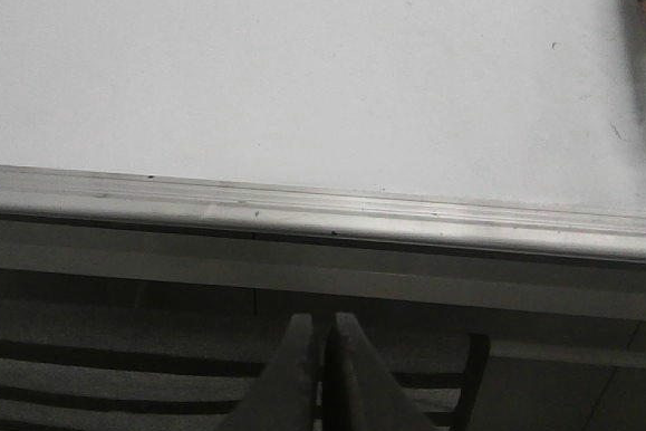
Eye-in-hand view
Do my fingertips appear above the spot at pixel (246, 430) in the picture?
Yes.
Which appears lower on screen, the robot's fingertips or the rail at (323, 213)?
The robot's fingertips.
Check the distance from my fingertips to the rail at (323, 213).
12.3 cm.
